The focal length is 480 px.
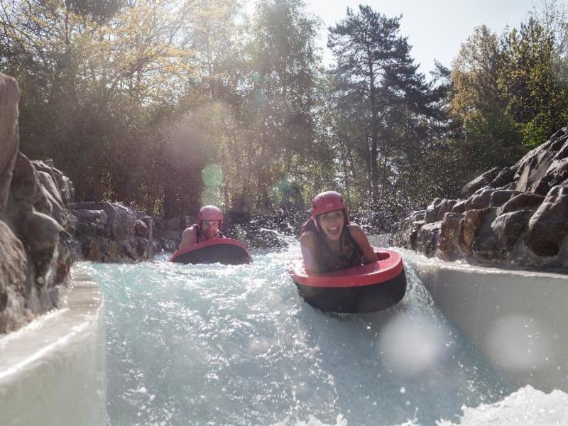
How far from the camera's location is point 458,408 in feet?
8.95

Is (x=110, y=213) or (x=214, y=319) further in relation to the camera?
(x=110, y=213)

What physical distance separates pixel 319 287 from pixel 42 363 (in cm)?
293

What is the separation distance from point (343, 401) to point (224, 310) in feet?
4.06

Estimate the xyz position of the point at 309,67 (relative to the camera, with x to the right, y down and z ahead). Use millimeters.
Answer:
(1299, -7518, 24969)

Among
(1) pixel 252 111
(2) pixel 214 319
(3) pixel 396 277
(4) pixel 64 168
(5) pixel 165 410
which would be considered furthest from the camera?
(1) pixel 252 111

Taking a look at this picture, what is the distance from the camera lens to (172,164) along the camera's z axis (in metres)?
14.1

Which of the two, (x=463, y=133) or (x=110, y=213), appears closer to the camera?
(x=110, y=213)

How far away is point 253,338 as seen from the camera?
3.30 meters

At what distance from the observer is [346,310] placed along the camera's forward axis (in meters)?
3.96

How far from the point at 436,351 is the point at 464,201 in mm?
2788

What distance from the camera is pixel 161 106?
13945 millimetres

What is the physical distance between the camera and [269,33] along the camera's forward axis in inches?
944

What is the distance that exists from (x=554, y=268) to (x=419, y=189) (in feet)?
60.2

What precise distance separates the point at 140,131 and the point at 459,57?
1000 inches

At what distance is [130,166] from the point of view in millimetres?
12875

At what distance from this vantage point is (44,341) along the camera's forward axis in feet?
4.53

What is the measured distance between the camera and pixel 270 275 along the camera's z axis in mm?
4871

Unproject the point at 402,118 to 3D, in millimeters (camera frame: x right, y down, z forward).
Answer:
(6918, -5472, 28188)

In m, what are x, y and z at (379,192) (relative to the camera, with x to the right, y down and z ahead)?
(6.06, -1.33, 30.73)

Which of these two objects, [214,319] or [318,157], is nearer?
[214,319]

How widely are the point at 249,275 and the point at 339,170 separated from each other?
29.5 meters

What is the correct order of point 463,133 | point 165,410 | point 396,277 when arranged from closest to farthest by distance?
1. point 165,410
2. point 396,277
3. point 463,133
